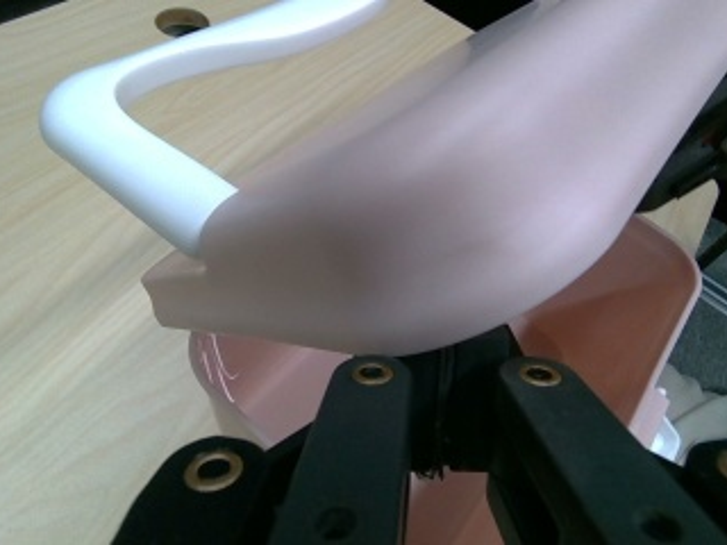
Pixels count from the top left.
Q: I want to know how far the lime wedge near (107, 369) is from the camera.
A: I don't see a lime wedge.
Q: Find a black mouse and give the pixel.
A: This photo doesn't show any black mouse.
